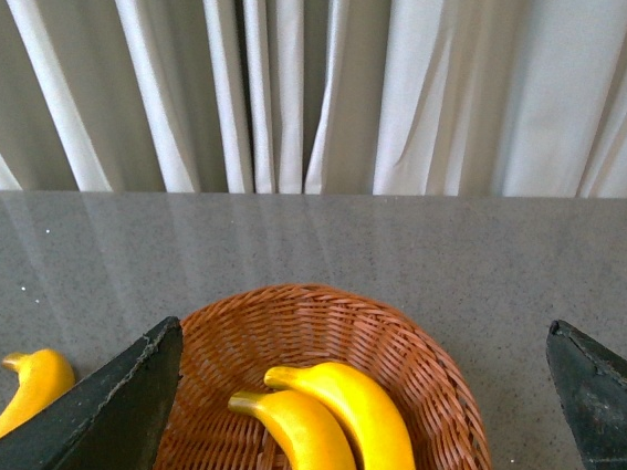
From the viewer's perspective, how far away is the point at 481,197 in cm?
61.0

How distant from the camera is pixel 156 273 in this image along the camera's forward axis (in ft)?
1.632

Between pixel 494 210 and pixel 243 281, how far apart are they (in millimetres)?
344

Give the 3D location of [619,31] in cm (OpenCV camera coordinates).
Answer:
(32.9, -21.9, 45.6)

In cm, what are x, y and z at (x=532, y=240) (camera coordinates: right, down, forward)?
(26.3, 0.7, 51.9)

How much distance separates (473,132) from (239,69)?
31.2 centimetres

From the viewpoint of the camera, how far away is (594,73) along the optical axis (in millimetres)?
488

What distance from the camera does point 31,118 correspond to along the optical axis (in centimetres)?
64.4

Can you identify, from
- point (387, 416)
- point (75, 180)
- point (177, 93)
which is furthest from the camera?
point (75, 180)

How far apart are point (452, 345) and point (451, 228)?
0.197 m

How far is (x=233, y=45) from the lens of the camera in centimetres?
53.6

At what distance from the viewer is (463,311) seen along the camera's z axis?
1.399 feet

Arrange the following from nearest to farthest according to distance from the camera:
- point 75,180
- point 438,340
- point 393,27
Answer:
point 438,340 → point 393,27 → point 75,180

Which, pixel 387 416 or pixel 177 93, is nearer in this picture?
pixel 387 416

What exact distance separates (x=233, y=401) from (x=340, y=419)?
0.081 m

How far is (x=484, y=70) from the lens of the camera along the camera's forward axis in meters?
0.522

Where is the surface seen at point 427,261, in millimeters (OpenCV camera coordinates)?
(129, 30, 495)

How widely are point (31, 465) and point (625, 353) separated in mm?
448

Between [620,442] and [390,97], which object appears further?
[390,97]

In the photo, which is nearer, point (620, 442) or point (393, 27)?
point (620, 442)

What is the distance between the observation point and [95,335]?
1.387 ft

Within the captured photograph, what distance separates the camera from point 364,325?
34.7 centimetres

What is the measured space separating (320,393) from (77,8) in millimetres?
552
